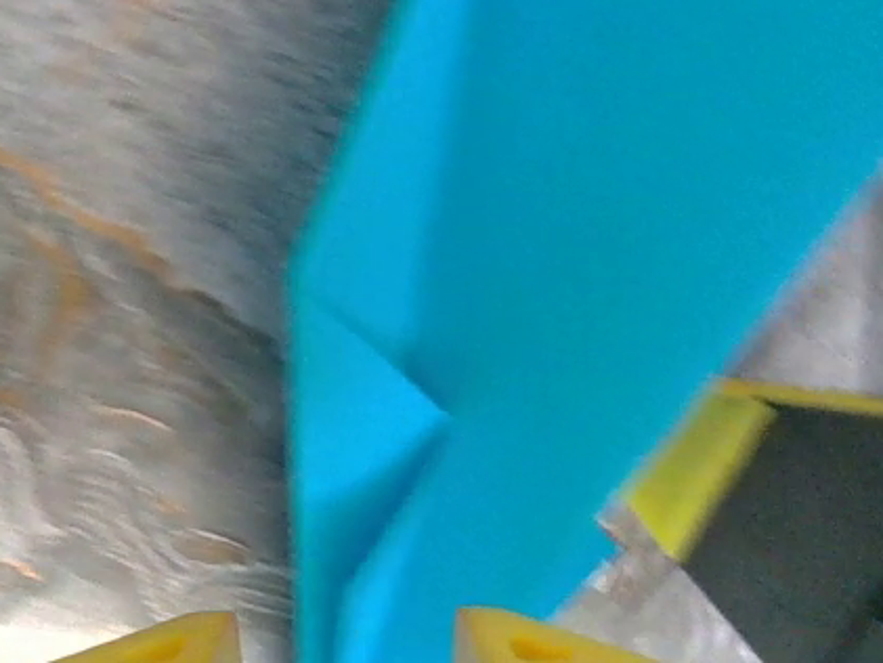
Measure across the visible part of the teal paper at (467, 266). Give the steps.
True span ≈ 6.4 cm
Opposite edges: (333, 169), (676, 418)
Apparent span = √((676 − 333)² + (418 − 169)²) = 424 px
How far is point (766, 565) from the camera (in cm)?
15.3
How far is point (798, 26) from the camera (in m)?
0.106
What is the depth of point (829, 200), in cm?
11.0
